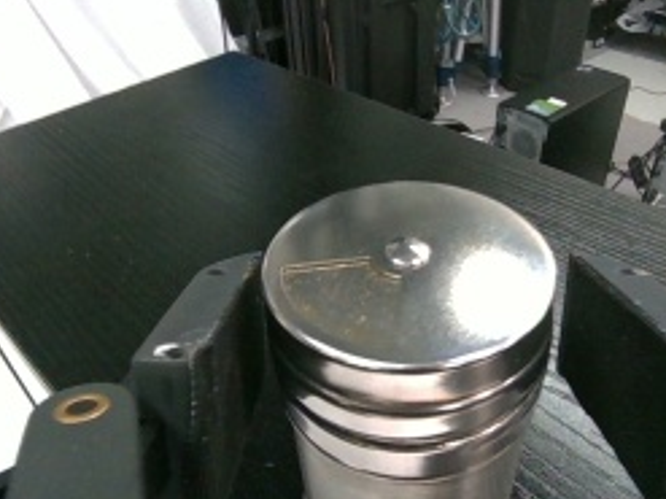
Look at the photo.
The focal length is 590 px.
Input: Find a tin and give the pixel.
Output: <411, 387>
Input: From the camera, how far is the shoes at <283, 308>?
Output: I can't spot any shoes.
